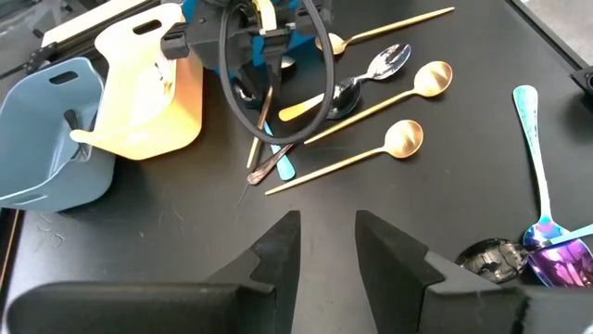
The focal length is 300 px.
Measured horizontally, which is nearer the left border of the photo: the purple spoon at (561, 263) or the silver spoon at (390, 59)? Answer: The silver spoon.
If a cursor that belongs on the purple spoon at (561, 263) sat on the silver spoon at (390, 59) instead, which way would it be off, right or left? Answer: Left.
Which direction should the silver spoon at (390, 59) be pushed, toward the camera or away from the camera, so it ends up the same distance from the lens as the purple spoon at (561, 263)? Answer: Toward the camera.
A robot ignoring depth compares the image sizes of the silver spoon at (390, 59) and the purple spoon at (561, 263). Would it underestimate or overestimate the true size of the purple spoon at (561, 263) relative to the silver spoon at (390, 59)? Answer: Overestimate.
